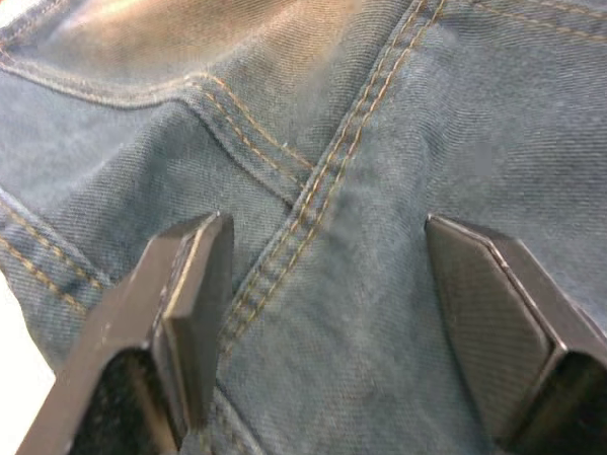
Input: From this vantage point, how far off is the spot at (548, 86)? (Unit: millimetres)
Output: Around 108 millimetres.
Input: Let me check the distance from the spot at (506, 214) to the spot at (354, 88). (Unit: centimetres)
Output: Roughly 5.6 centimetres.
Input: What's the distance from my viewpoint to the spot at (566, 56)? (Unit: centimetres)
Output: The camera is 10.8 centimetres from the spot at (566, 56).
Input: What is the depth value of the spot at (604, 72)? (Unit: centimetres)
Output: It's roughly 10.3 centimetres from the lens.
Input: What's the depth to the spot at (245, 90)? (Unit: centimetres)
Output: Its depth is about 13.1 centimetres.
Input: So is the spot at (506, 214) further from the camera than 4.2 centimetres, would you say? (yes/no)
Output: yes
